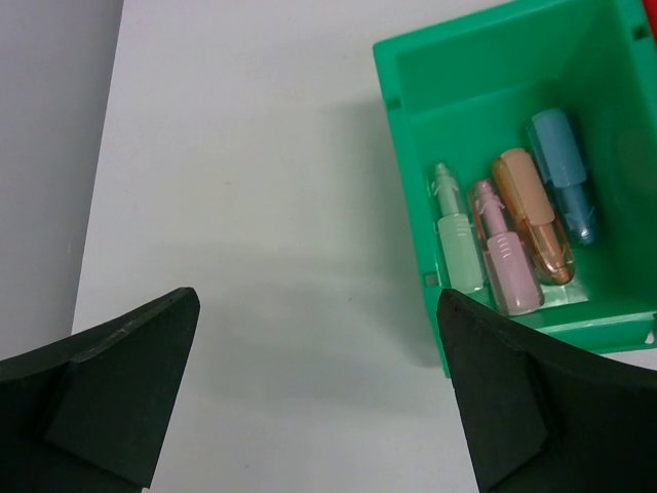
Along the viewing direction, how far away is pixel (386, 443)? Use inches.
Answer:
10.0
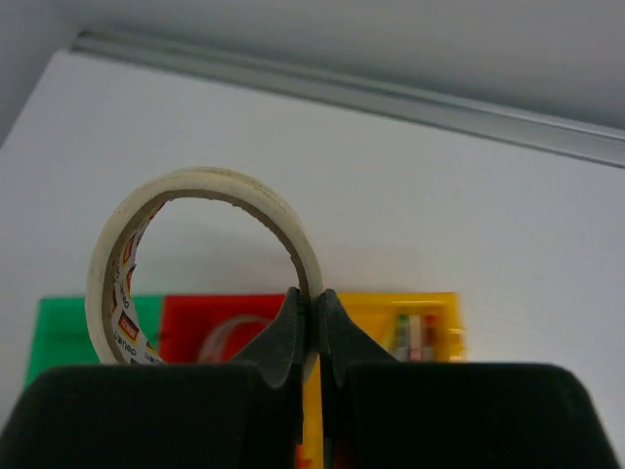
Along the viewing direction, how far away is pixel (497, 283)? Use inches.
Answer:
14.0
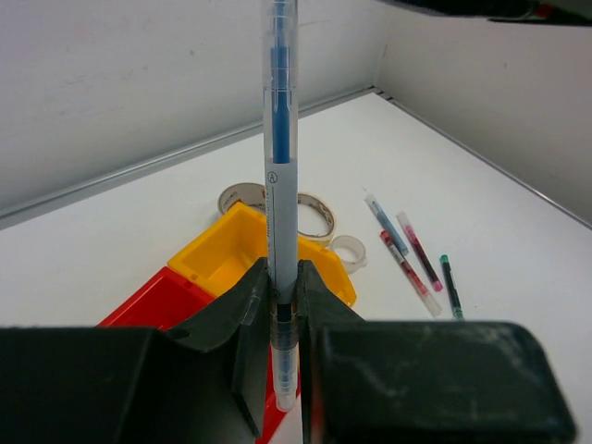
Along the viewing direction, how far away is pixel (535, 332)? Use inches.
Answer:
18.4
